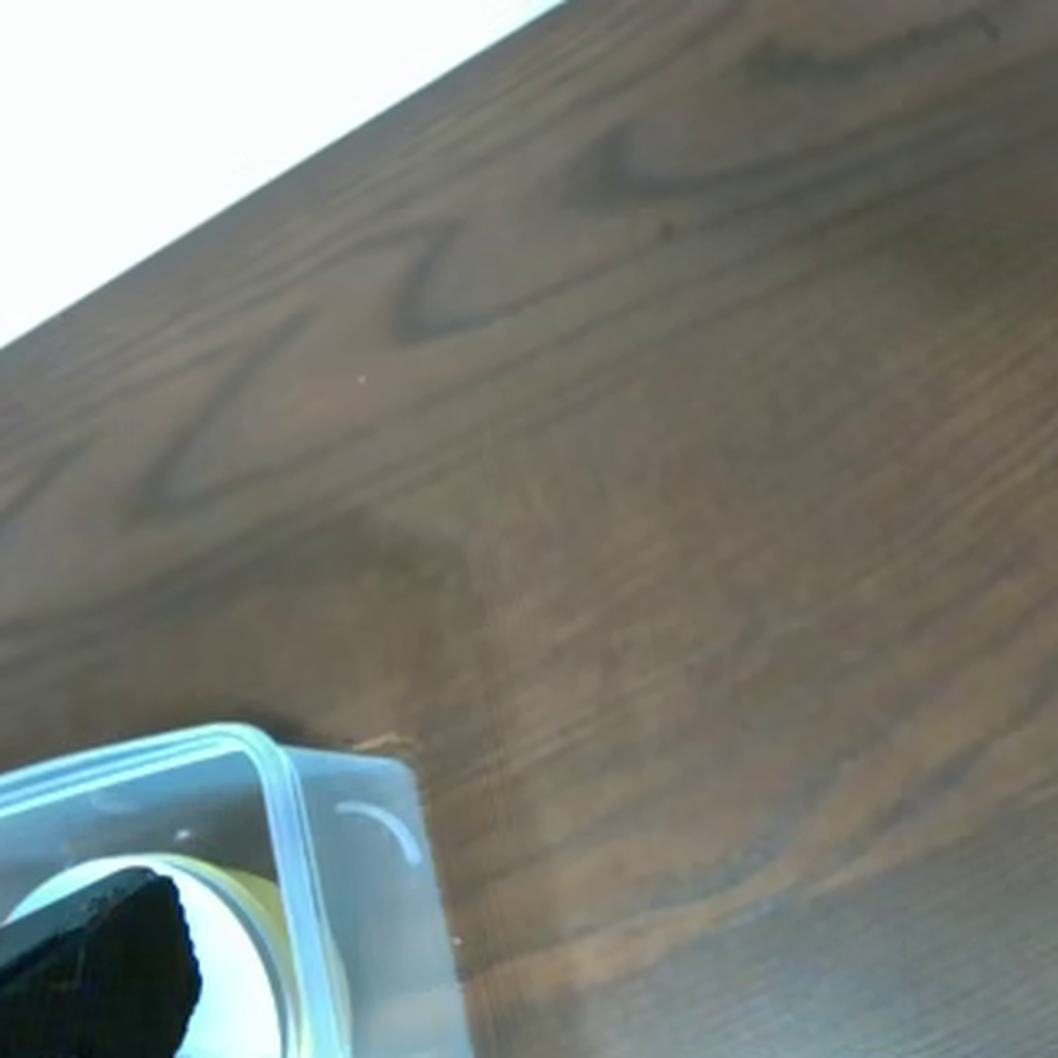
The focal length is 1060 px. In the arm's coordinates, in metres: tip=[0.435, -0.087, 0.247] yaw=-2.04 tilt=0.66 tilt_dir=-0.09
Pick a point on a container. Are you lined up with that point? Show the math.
Container: pixel (295, 817)
Going straight down, the gripper lands at: (905, 836)
Error right in the picture ≈ -0.156 m
Error up in the picture ≈ 0.006 m
Picture right, in the arm's axes = (cos(yaw), sin(yaw)) = (cos(-2.04), sin(-2.04)) = (-0.452, -0.892)
Picture up, in the arm's axes = (-sin(yaw), cos(yaw)) = (0.892, -0.452)
Move = error right · picture right + error up · picture up = -0.156 · (-0.452, -0.892) + 0.006 · (0.892, -0.452) = (0.076, 0.136) m
Goal = tip + move = (0.435, -0.087) + (0.076, 0.136) = (0.511, 0.049) m
Distance to move = √(0.076² + 0.136²) = 0.156 m
Lined up (within 0.02 m)? 0.156 ≥ 0.02, so no
